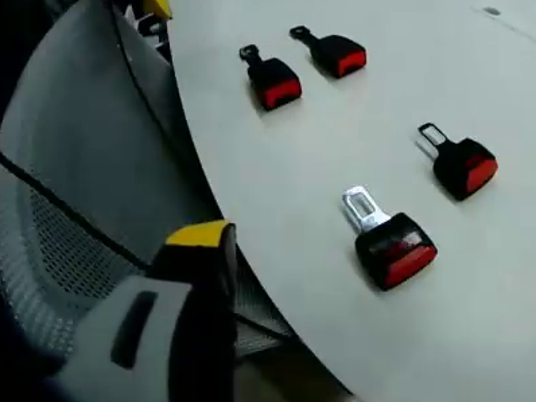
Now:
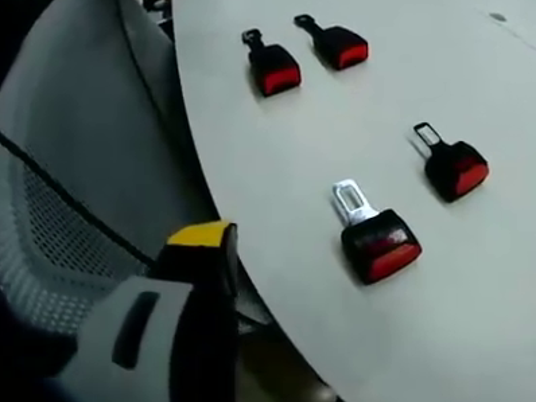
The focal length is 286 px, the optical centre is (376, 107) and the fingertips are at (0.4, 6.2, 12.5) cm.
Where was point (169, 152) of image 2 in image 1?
[176, 173]
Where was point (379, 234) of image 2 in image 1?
[392, 239]
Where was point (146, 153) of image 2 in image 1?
[153, 174]
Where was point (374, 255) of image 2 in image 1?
[390, 260]
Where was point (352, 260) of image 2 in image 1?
[368, 267]
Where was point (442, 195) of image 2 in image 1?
[452, 194]
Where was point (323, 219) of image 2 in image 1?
[336, 228]
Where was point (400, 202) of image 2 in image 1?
[411, 204]
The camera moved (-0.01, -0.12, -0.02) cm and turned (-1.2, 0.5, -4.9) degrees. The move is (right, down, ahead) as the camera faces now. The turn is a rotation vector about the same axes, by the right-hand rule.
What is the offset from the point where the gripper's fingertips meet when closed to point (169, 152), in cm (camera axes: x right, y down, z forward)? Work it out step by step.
Match in image 1: (176, 173)
Lens distortion: too large to triangulate
Estimated depth ≈ 24.3 cm
Right of the camera ≈ -22.1 cm
Down from the camera ≈ 4.8 cm
From the fingertips = (right, down, depth) - fingertips = (-22.1, 4.8, 24.3) - (0.4, 6.2, 12.5) = (-22.5, -1.4, 11.8) cm
Between the fingers? no
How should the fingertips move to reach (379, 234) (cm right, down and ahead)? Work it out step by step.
Match in image 1: (392, 239)
Lens distortion: small
Corrected for the turn = (392, 239) rotated by (1.2, -0.5, 4.9) degrees = (378, 233)
Disparity in x = 378 - 379 = -1 px, too small to triangulate
Estimated depth ≈ 19.9 cm
Right of the camera ≈ 0.2 cm
Down from the camera ≈ 9.5 cm
From the fingertips = (right, down, depth) - fingertips = (0.2, 9.5, 19.9) - (0.4, 6.2, 12.5) = (-0.2, 3.3, 7.4) cm
Between the fingers? no
